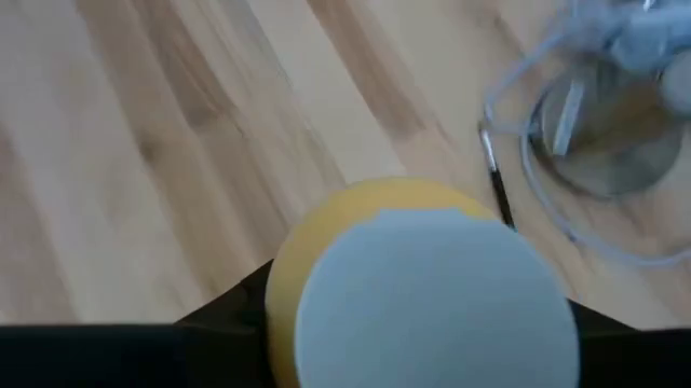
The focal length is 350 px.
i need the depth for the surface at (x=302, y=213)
Approximately 263 mm.
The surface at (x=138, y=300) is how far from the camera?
Approximately 255 mm.
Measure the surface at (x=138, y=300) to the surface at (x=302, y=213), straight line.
Approximately 136 mm.
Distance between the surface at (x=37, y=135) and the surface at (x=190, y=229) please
Approximately 150 mm.
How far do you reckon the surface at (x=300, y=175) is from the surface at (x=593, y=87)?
Approximately 226 mm.
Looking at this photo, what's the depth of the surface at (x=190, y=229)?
Approximately 263 mm.
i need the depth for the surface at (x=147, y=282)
Approximately 257 mm.
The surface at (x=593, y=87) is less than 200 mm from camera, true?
No.
